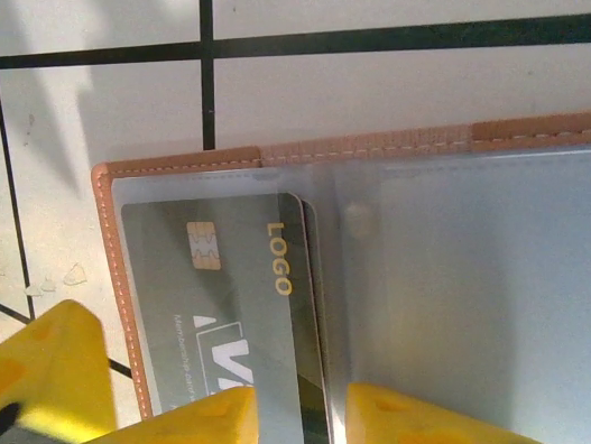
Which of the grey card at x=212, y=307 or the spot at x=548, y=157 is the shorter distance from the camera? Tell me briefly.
The spot at x=548, y=157, it seems.
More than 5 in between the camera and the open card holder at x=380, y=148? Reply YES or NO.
NO
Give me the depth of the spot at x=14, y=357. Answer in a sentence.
It's 4.0 in away.
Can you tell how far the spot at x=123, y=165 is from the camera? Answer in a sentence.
I'd say 4.9 in.
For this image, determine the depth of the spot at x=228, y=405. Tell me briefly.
Around 3.1 in.
